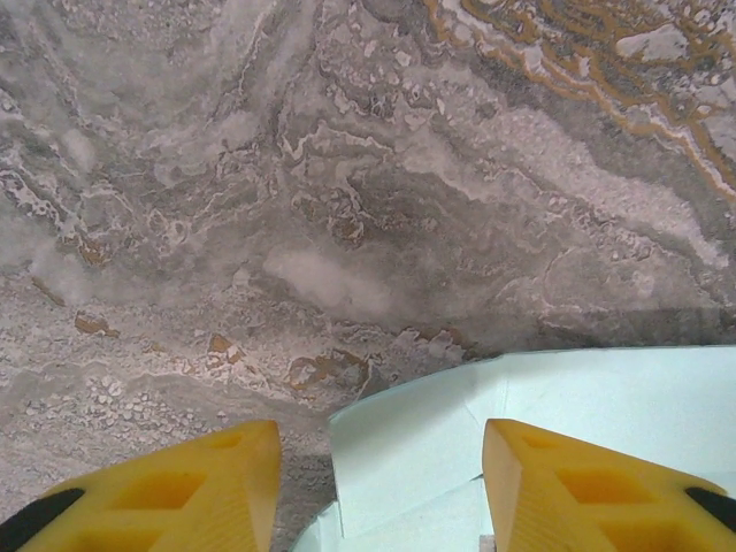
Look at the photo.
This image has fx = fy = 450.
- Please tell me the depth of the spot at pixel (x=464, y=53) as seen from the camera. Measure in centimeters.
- 10.8 cm
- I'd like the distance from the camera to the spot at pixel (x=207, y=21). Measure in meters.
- 0.107 m
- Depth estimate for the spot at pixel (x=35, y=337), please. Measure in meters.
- 0.119 m
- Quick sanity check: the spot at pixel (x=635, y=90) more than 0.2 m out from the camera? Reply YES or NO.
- NO
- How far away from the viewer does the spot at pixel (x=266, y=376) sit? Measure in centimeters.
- 12.0 cm
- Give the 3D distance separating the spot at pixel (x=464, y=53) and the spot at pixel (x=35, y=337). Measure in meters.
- 0.133 m
